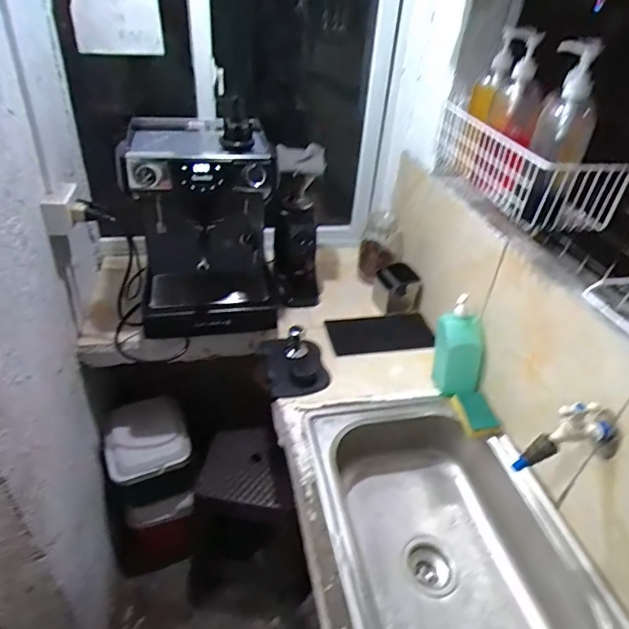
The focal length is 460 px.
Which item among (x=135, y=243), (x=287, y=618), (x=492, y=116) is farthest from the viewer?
(x=135, y=243)

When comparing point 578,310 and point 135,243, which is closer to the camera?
point 578,310

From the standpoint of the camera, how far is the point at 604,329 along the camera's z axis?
0.734 m

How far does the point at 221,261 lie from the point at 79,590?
85.0cm

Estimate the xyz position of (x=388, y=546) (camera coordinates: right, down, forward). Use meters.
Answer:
(0.156, 0.490, 0.969)

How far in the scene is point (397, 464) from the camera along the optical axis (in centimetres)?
105.3

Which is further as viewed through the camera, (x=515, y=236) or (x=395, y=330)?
(x=395, y=330)

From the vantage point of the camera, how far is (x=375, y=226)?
140.1 cm

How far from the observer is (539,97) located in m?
0.811

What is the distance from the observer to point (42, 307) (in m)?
0.955

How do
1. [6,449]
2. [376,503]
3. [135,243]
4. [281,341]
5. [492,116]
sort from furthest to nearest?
[135,243] > [281,341] > [376,503] > [492,116] > [6,449]

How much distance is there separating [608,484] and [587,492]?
6.7 cm

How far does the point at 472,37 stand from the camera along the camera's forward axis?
3.440ft

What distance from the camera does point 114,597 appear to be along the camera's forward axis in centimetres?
130.6

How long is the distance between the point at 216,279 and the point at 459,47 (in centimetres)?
82.9

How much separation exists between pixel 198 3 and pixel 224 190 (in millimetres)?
491

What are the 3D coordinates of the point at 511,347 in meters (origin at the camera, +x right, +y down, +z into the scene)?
(0.425, 0.072, 0.992)

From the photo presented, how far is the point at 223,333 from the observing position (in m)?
1.191

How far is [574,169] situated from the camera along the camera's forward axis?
28.47 inches

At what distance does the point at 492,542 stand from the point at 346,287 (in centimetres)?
80.3

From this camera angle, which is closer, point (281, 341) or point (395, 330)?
point (281, 341)

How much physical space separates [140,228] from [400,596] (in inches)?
48.89

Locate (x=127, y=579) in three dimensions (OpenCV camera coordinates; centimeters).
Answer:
(-56.7, 80.3, 139.1)
